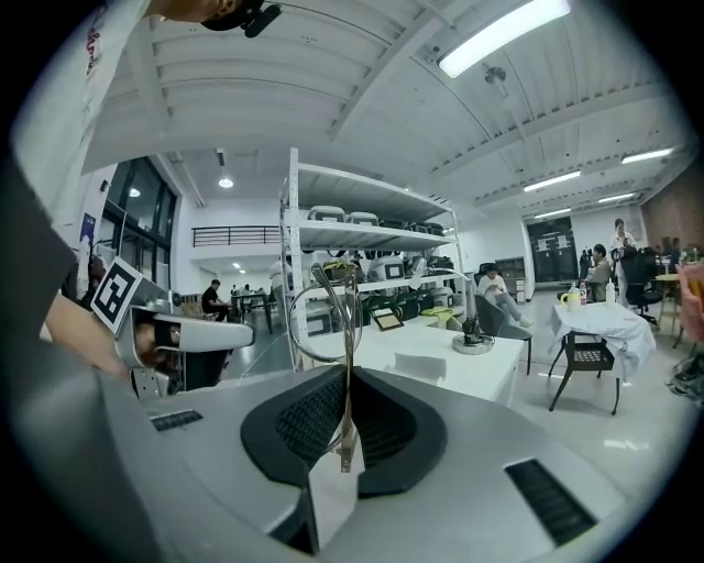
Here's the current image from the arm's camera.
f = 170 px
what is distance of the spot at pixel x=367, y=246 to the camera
Roughly 6.0 ft
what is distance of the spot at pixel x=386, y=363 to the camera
Roughly 1.7 ft
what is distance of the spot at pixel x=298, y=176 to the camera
Roughly 3.4 ft
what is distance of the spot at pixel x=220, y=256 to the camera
Roughly 16.9 ft
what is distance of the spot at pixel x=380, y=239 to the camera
Roughly 5.0 ft
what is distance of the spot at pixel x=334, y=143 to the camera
Roughly 5.9 ft
